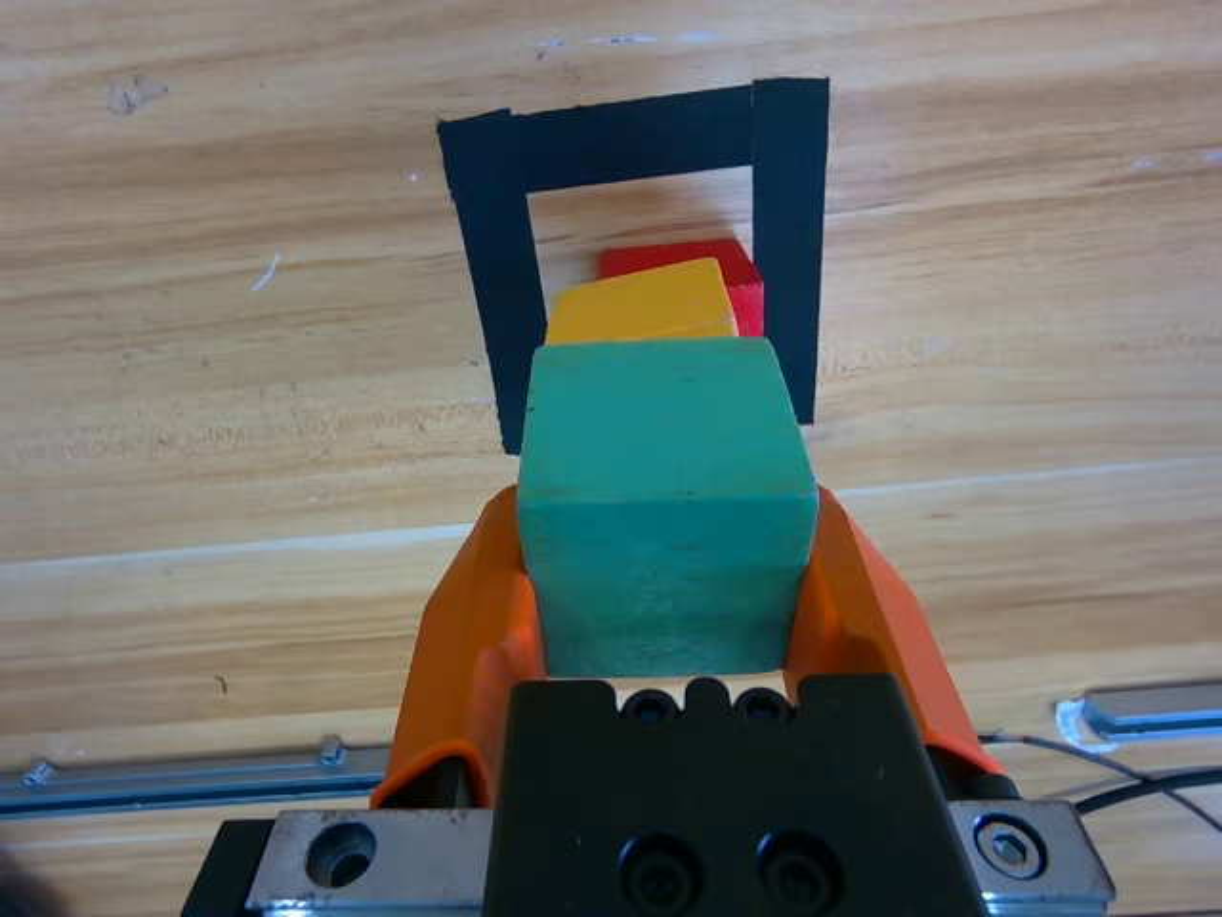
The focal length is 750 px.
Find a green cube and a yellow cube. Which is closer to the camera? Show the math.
Green cube: at (661, 503), depth ≈ 10.1 cm
Yellow cube: at (642, 304), depth ≈ 16.5 cm
Depths: 10.1 < 16.5
Answer: green cube
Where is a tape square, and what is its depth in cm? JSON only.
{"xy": [485, 251], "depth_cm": 21.6}
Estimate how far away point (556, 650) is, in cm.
11.9
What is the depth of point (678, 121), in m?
0.20
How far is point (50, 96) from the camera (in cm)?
19.3
